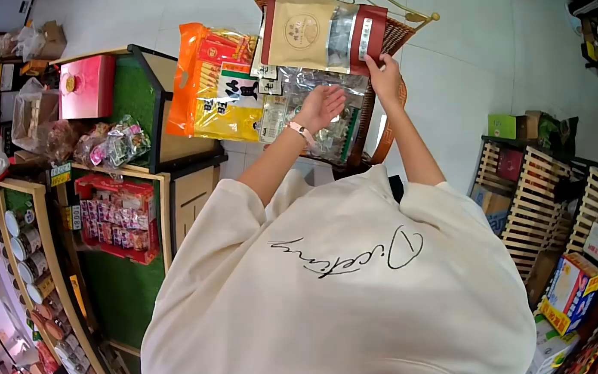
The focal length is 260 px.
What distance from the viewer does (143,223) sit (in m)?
0.928

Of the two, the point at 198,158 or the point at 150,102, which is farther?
the point at 198,158

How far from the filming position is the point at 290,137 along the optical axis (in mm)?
474

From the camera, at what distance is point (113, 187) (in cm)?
80.6

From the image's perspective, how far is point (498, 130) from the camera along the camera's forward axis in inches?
45.45

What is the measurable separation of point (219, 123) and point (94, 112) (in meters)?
0.634

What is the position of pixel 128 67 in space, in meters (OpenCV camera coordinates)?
(-0.747, -0.532, 0.896)

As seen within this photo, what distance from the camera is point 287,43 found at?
0.580 metres

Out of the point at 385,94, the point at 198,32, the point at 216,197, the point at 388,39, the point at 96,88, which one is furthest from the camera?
the point at 96,88

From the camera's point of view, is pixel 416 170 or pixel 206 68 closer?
pixel 416 170

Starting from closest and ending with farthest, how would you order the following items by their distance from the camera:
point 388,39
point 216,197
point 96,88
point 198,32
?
1. point 216,197
2. point 388,39
3. point 198,32
4. point 96,88

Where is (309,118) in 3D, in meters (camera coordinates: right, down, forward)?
(0.021, -0.132, 0.498)

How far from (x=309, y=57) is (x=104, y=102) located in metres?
0.942

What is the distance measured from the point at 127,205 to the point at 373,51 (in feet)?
3.444

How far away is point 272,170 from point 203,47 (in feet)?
1.808

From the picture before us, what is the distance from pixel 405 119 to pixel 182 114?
704mm

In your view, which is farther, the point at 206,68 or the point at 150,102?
the point at 150,102

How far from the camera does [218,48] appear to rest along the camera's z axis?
28.28 inches

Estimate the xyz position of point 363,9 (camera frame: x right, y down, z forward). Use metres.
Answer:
(0.144, -0.406, 0.490)

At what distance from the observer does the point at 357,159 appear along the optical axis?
1.058 m

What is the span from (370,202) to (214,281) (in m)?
0.227

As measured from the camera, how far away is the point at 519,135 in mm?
1083

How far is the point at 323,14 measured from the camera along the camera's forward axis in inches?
20.39
